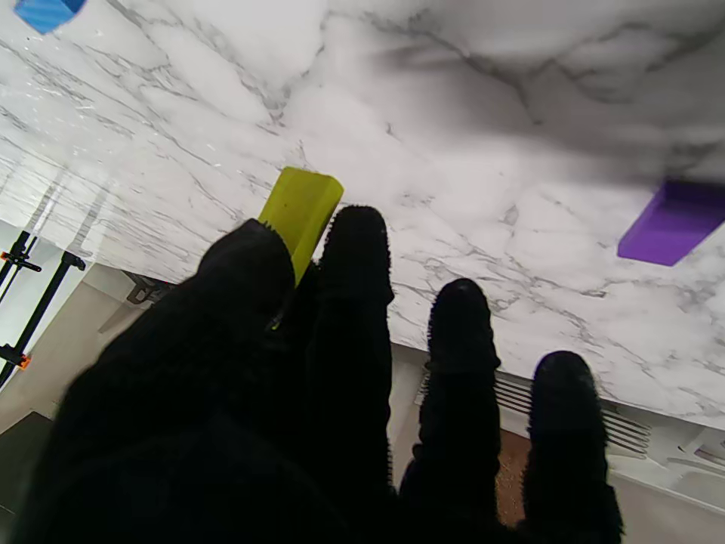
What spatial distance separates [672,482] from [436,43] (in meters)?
0.51

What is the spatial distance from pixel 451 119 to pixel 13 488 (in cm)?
106.9

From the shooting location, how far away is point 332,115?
0.16 metres

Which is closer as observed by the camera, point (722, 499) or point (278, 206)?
point (278, 206)

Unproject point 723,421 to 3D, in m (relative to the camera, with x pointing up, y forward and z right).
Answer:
(-0.130, 0.366, 0.313)

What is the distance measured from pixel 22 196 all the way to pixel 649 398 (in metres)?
0.71

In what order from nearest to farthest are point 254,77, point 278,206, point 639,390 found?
point 278,206, point 254,77, point 639,390

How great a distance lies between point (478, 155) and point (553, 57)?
46 mm

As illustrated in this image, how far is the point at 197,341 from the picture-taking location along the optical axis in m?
0.07

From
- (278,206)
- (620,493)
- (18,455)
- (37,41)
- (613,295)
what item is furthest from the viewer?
(18,455)

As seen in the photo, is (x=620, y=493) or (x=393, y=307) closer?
(x=393, y=307)

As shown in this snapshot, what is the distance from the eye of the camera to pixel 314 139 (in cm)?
17.8

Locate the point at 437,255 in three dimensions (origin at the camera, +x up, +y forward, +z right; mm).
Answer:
(9, 249, 44)

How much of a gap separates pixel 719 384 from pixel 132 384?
1.188 ft

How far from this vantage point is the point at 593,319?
0.837ft

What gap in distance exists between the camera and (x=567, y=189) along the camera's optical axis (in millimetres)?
154

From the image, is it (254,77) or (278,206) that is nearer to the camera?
(278,206)

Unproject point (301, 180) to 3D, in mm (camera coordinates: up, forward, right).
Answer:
(27, 123, -18)

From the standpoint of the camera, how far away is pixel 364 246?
0.11 meters

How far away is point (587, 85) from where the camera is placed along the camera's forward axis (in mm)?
112

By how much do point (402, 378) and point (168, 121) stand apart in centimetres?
48.1

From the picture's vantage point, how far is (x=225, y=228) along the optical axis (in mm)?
339

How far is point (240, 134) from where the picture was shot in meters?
0.20
